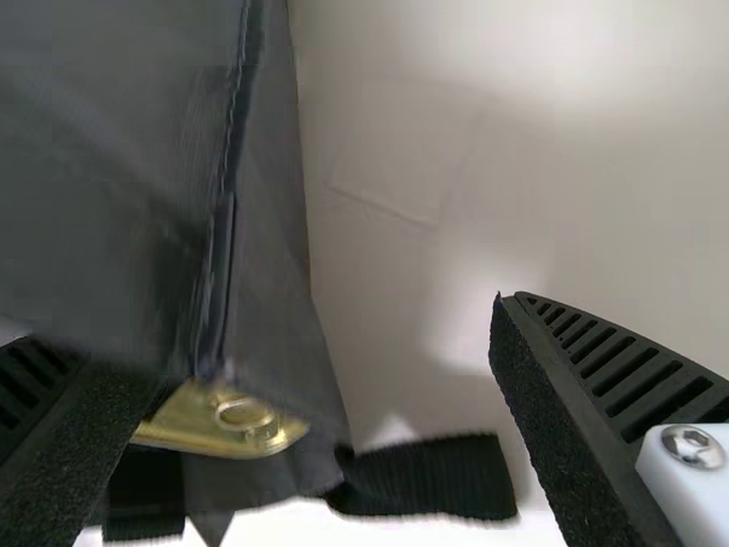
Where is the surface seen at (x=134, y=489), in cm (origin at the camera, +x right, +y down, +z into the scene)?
(-8.2, 7.7, 16.7)

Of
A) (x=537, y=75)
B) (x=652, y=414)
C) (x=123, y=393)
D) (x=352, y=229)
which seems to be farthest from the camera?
(x=352, y=229)

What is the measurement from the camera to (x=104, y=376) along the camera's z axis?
0.286ft

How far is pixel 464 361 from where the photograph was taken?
164mm

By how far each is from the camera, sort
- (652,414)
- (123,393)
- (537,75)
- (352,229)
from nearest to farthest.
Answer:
(652,414), (123,393), (537,75), (352,229)

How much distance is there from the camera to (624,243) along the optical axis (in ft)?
0.460

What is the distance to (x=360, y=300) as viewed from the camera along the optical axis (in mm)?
195

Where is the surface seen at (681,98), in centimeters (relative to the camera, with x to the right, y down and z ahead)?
(9.2, -5.1, 13.7)

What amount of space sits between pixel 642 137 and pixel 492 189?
47 mm

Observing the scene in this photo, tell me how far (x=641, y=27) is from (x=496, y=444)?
0.444ft

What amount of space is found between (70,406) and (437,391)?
4.73 inches

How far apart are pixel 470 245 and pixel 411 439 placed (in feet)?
0.241

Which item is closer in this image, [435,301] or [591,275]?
[591,275]

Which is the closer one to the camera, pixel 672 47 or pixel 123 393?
pixel 123 393

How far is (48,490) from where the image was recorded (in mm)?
68

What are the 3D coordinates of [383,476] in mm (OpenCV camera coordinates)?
(6, 63, 147)

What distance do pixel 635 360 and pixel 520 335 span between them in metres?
0.021

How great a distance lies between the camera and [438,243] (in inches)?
6.98

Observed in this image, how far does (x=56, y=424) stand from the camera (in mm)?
72

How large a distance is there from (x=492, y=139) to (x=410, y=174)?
3.5 centimetres

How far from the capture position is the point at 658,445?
0.061m

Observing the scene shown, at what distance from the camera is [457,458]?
0.463 ft

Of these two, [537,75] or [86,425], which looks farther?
[537,75]
